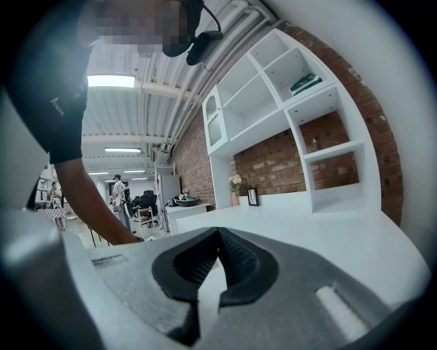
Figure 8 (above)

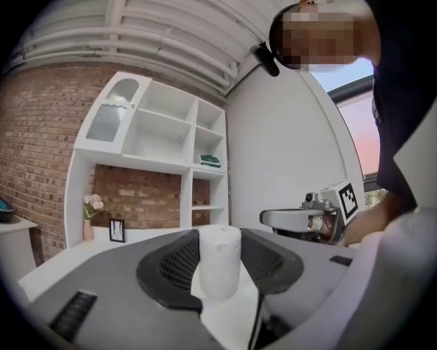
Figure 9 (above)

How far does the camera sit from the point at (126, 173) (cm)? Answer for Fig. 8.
401.9 centimetres

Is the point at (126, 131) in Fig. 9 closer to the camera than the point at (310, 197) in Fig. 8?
Nope

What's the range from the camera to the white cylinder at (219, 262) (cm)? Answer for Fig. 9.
8.8 centimetres

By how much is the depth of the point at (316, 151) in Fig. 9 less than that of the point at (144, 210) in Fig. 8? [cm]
143.7 centimetres

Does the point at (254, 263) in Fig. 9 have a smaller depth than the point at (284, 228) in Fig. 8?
Yep

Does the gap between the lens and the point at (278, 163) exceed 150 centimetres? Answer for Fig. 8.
Nope

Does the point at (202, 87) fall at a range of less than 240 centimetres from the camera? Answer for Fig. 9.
Yep

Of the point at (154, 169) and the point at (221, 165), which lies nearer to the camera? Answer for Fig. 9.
The point at (154, 169)

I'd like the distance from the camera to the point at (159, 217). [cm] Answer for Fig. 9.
77.3 centimetres

